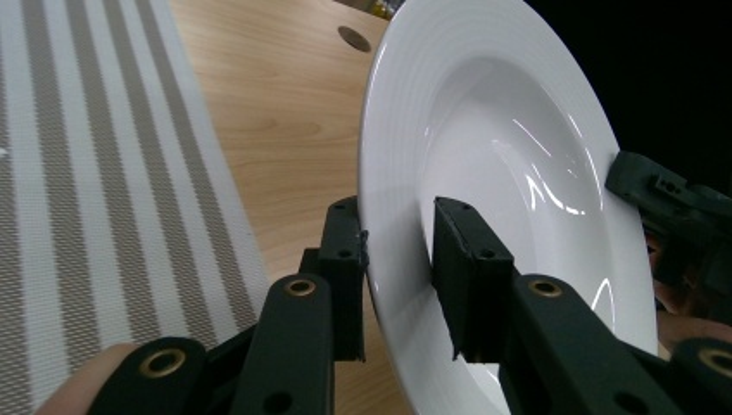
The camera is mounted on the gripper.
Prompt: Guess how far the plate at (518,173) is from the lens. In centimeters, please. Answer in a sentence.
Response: The plate at (518,173) lies at roughly 19.2 cm from the camera.

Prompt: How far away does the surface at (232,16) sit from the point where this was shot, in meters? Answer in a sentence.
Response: The surface at (232,16) has a depth from the camera of 0.354 m.

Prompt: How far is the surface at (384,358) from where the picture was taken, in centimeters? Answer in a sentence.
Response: Along the camera's viewing axis, the surface at (384,358) is 23.1 cm out.

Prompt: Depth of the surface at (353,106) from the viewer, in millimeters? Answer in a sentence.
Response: From where the picture was taken, the surface at (353,106) is about 380 mm away.

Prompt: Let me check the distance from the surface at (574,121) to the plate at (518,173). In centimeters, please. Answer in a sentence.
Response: The actual distance between the surface at (574,121) and the plate at (518,173) is close to 3.7 cm.

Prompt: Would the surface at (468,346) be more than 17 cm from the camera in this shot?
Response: no

